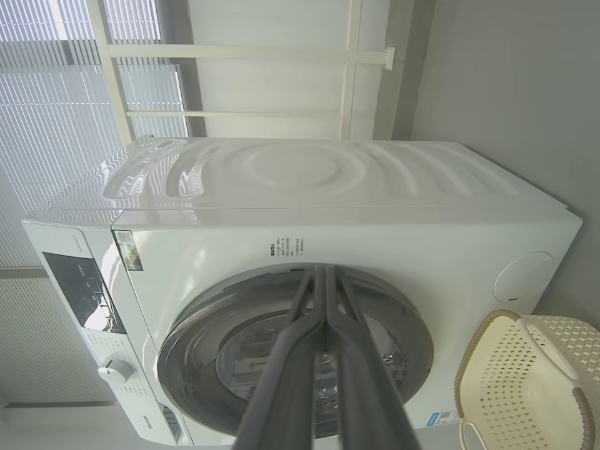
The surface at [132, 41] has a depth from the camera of 1.25 meters.
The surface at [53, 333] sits 1.98 meters from the camera.
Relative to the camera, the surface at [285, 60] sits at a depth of 1.25 meters.
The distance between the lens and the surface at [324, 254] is 0.45 meters.
